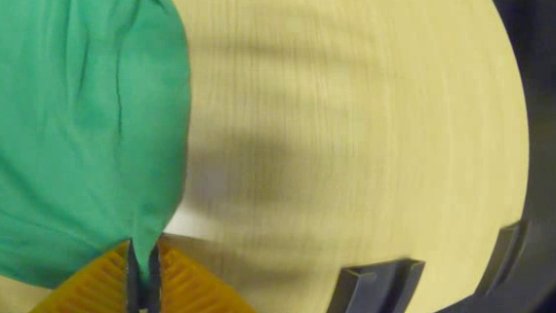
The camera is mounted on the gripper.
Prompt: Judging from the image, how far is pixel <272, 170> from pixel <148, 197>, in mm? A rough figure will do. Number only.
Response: 63

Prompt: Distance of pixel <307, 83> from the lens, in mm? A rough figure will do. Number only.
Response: 172

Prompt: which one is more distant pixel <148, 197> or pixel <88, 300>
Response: pixel <148, 197>

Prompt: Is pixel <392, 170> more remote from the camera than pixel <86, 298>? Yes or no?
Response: Yes

